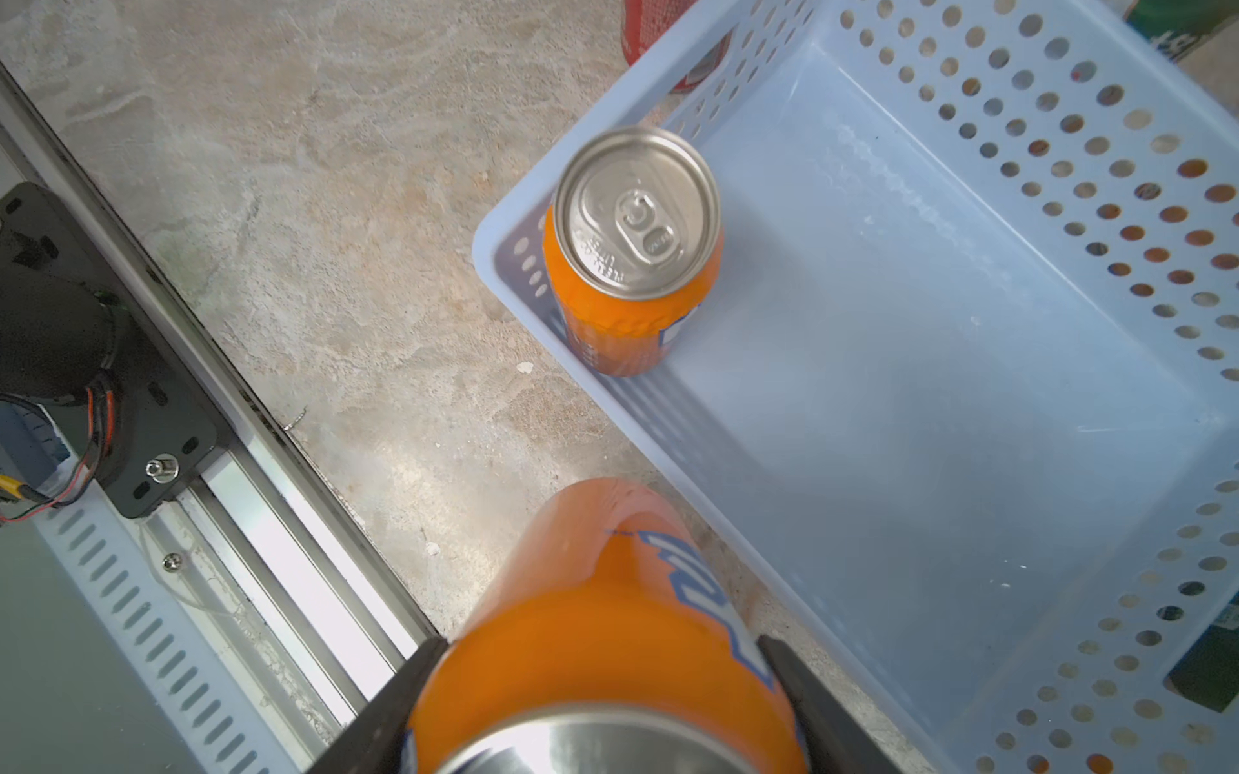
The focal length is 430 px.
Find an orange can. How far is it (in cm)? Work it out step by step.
Location: (634, 218)
Endpoints: (544, 251), (721, 251)
Size in pixels = 721 - 544 = 177 px
Real size ≈ 6.0 cm
Depth = focal length · real size / size in pixels = 430 · 6.0 / 177 = 14.6 cm
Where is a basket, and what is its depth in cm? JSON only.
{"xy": [936, 407], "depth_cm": 24.7}
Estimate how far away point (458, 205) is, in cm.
27.0
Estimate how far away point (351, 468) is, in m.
0.259
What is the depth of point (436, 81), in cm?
27.7
